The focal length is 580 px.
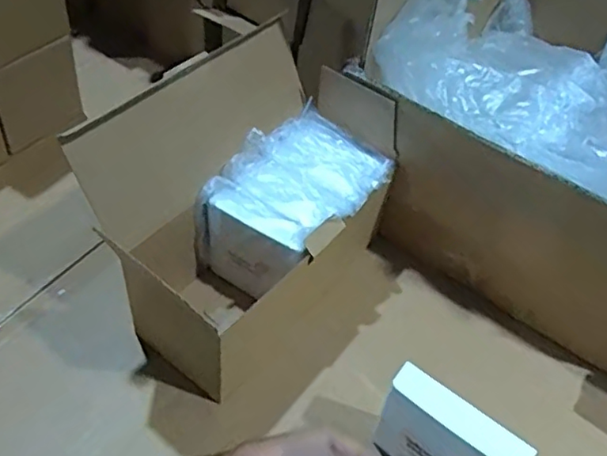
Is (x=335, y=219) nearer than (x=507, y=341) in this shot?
Yes

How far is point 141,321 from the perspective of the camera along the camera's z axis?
396 mm

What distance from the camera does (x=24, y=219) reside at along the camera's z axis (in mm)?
506

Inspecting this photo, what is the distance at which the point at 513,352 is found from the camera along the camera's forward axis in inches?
18.88

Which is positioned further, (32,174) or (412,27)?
(32,174)

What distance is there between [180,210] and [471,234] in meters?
0.239

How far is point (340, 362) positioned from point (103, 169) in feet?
0.749

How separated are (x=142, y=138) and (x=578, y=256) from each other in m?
0.341

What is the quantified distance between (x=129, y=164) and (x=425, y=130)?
0.726 feet

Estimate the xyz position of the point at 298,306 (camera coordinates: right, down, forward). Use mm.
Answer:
(-4, 63, 474)

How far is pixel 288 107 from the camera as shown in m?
0.475

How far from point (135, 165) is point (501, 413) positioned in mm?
323

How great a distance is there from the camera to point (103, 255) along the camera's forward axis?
49.4cm

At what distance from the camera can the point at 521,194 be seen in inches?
17.76

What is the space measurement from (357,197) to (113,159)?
17.4cm

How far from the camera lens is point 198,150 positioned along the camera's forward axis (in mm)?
414

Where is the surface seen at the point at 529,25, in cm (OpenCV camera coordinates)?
(25.2, -22.6, 63.0)

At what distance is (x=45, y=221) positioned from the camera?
507 mm

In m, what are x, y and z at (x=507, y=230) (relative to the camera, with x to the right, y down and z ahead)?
(0.166, 0.002, 0.469)

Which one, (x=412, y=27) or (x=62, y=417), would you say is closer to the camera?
(x=62, y=417)

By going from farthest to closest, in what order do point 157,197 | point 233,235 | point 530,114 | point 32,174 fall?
point 32,174 > point 530,114 > point 233,235 > point 157,197

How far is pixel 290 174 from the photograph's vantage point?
1.445ft

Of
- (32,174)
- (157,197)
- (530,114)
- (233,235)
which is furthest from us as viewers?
(32,174)
